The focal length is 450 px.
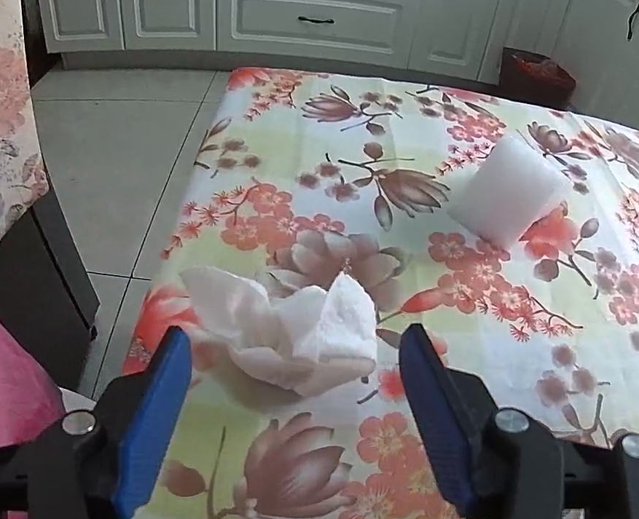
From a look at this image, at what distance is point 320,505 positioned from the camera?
0.575 ft

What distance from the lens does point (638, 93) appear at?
1019mm

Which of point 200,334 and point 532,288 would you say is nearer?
point 200,334

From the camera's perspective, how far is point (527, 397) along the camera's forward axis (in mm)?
216

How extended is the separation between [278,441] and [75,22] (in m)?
1.84

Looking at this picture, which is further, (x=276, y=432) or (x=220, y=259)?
(x=220, y=259)

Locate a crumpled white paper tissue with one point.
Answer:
(290, 336)

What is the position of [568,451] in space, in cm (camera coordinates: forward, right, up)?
(7.4, 5.0, -3.9)

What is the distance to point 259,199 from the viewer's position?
0.29 m

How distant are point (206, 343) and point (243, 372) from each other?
0.03 metres

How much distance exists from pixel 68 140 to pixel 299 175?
1.31m

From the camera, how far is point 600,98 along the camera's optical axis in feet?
4.04

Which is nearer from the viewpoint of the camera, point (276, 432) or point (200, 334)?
point (276, 432)

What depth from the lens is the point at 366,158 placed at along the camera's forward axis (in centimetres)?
33.5

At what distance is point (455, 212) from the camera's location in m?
0.30

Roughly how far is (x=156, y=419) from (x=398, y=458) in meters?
0.14

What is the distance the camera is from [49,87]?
1499mm

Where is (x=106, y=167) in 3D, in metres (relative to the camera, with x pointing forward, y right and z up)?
(1.216, -0.637, 0.268)
